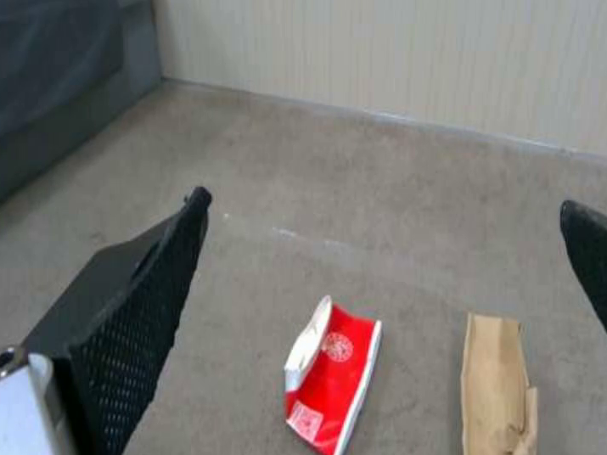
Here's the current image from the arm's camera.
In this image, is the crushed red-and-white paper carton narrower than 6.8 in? yes
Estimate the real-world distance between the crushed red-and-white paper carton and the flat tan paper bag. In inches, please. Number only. 7.5
